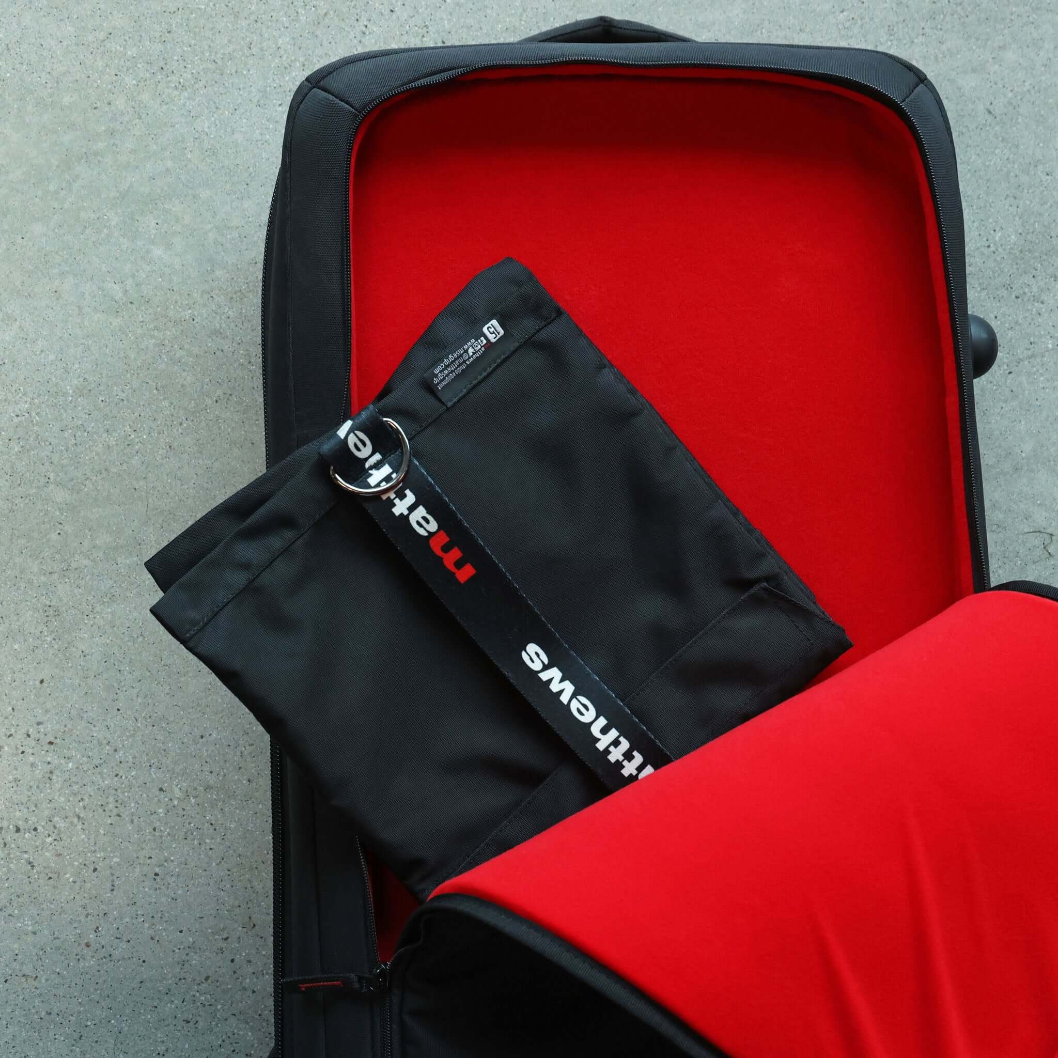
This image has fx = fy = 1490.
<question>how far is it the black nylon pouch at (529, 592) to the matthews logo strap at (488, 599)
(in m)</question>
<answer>0.024</answer>
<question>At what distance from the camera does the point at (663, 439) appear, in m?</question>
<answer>0.847</answer>
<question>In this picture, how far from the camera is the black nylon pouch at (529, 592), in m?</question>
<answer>0.826</answer>
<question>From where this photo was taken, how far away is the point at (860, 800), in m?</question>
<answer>0.723</answer>
